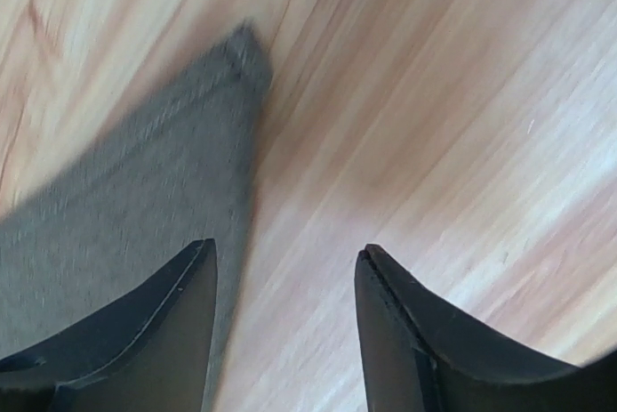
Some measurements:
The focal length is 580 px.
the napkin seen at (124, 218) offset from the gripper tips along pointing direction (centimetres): 4
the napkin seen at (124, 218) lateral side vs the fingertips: left
